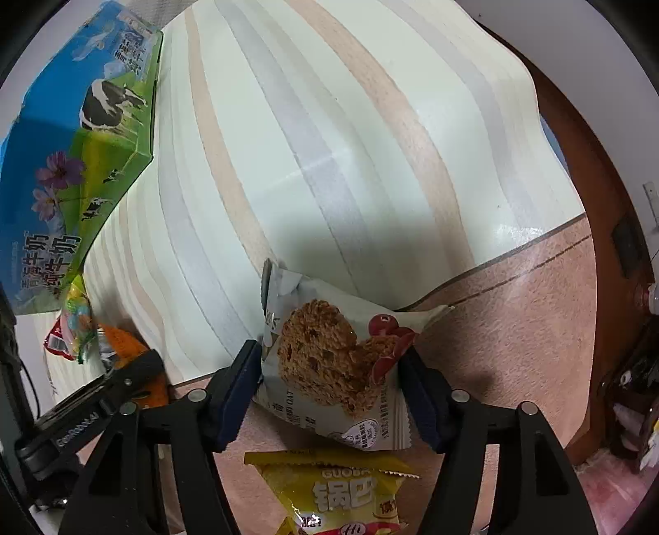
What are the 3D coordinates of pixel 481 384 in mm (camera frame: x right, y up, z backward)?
(65, -45, -88)

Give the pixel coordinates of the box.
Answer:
(74, 136)

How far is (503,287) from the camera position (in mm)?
84

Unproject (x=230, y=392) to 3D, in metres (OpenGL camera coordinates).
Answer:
(-0.033, -0.037, -0.073)

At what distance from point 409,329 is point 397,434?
0.046 metres

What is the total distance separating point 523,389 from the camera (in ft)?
0.266

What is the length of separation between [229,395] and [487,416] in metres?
0.081

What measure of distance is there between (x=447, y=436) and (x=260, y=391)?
0.073m

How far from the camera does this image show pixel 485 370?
0.088 meters

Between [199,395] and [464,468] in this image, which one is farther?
[199,395]

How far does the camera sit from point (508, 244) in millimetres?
81

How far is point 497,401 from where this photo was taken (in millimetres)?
86

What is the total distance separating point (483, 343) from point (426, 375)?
1.26 inches

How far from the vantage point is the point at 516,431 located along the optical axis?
0.051m

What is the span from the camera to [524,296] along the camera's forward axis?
8.1cm

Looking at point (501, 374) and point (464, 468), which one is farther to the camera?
point (501, 374)

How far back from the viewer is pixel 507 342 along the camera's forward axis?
8.4cm
